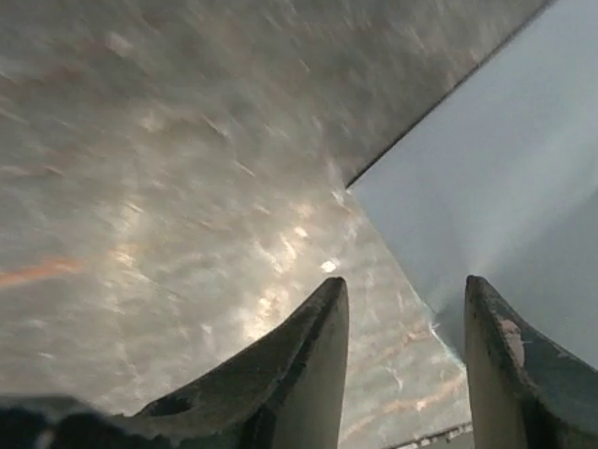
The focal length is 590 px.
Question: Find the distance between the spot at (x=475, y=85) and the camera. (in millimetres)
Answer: 174 millimeters.

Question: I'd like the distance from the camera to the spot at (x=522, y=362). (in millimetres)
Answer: 84 millimeters.

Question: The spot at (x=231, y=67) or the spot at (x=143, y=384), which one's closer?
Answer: The spot at (x=231, y=67).

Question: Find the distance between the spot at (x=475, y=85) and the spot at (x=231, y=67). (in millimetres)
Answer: 76 millimeters.

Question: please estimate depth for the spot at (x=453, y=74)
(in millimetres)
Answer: 169 millimeters.

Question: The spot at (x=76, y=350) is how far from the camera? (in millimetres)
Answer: 189 millimeters.

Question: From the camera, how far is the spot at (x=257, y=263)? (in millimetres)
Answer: 194 millimeters.

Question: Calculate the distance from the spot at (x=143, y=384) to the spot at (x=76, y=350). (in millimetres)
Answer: 32 millimeters.

